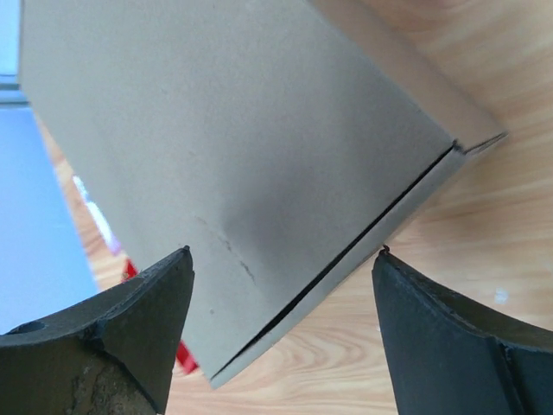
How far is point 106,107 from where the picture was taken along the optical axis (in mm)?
215

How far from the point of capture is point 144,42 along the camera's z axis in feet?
0.591

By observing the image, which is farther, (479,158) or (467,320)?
(479,158)

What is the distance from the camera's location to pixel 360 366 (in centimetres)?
21.0

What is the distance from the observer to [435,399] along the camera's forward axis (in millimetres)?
86

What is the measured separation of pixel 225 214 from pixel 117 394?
9.9 centimetres

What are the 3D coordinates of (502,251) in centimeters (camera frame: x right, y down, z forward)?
(9.1, 1.8, 14.7)

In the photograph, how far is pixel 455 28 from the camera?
13.9cm

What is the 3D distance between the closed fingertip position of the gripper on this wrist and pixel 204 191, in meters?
0.053

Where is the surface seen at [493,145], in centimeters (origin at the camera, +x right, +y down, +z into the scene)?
(8.1, -2.3, 13.7)

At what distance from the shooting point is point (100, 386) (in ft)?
0.241

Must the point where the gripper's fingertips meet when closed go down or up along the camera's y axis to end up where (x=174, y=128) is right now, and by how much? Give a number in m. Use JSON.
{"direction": "up", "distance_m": 0.057}

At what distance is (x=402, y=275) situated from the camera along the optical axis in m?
0.112

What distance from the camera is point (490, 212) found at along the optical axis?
14.6 cm

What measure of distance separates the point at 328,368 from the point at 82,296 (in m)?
0.372

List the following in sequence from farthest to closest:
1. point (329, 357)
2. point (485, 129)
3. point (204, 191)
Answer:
point (329, 357) → point (204, 191) → point (485, 129)

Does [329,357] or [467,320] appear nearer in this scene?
[467,320]

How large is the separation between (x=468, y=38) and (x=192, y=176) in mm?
130

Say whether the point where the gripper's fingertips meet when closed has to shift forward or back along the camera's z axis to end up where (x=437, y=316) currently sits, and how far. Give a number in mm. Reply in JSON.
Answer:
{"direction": "back", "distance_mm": 64}

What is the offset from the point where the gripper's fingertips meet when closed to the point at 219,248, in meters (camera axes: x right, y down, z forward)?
(-0.030, 0.001, 0.030)

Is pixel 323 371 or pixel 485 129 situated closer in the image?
pixel 485 129

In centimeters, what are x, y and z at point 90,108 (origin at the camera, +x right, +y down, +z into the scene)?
(-11.2, -6.0, 22.7)

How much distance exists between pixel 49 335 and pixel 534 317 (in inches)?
6.49

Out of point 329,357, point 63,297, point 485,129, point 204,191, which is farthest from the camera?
point 63,297

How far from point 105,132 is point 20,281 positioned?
31.8cm

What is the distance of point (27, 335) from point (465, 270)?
0.512ft

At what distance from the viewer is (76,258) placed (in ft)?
1.569
